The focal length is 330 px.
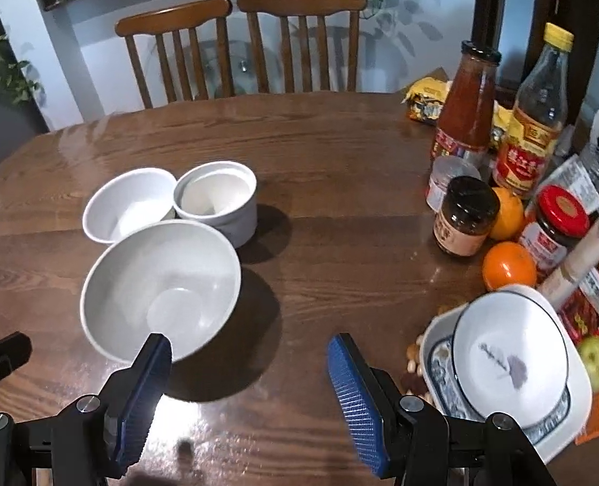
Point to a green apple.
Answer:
(597, 359)

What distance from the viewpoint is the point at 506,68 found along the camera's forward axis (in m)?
2.37

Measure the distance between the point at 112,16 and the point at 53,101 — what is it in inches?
18.66

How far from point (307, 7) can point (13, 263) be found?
1.11m

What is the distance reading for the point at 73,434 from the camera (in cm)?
5.3

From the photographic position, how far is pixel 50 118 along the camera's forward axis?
115.6cm

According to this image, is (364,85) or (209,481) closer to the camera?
(209,481)

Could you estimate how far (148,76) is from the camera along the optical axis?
1.17 metres

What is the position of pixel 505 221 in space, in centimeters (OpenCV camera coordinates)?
(22.5, -2.5, 30.8)

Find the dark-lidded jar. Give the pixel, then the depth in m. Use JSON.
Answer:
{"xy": [466, 217], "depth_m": 0.280}

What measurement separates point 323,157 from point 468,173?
0.19 m

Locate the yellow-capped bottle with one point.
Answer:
(536, 123)

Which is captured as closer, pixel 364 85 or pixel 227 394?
pixel 227 394

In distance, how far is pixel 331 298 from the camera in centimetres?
30.2

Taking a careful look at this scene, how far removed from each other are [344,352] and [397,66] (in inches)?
57.54

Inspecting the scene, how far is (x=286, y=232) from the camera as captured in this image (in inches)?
13.96

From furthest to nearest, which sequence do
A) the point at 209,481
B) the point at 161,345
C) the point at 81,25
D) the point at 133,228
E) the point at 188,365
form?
the point at 81,25
the point at 133,228
the point at 188,365
the point at 209,481
the point at 161,345

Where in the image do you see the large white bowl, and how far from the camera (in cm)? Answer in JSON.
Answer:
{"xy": [161, 287], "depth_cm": 29.2}

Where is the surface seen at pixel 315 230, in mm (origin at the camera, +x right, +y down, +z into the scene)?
(17, -13, 355)

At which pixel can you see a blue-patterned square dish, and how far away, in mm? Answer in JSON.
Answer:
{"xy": [442, 359], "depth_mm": 230}

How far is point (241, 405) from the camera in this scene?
9.38 inches

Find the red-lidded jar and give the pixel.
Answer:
(557, 225)

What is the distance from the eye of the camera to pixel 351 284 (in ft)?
1.02
